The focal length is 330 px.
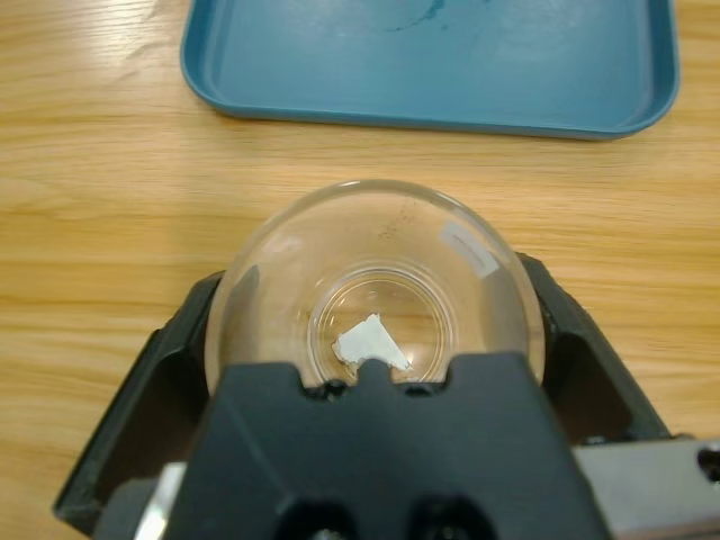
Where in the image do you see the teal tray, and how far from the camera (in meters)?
(433, 62), 0.167 meters

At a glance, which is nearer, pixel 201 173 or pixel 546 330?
pixel 546 330

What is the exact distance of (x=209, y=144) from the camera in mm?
171

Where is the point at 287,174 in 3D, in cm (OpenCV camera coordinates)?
(-4.0, -5.8, 16.6)

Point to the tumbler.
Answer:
(371, 282)

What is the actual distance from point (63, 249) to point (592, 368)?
230 millimetres

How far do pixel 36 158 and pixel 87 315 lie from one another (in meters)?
0.095

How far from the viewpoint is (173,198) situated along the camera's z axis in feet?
0.552

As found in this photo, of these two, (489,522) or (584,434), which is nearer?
(489,522)

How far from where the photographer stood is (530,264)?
0.101 metres

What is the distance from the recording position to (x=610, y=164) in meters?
0.157

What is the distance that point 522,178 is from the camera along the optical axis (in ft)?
0.520

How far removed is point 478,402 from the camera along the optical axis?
4.9cm

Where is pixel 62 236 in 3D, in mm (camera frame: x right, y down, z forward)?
(-157, -28, 169)

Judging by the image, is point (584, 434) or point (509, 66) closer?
point (584, 434)

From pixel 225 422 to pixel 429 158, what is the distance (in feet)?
0.493

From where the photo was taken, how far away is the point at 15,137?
0.179 metres

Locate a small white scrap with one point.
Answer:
[370,343]

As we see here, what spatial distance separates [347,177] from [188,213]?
0.081 m

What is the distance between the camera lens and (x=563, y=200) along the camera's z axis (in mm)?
156
